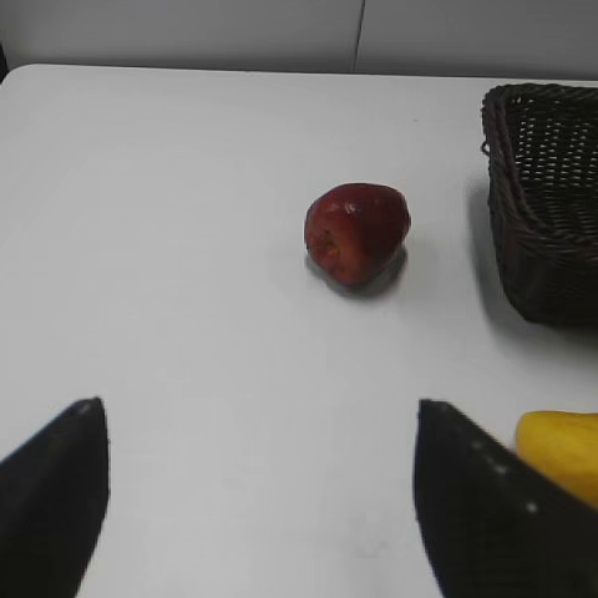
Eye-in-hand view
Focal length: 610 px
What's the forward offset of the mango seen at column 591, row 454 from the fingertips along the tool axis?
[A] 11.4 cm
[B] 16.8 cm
B
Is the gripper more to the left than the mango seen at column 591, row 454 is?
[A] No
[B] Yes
B
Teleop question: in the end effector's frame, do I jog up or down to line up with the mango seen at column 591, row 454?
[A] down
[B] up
A
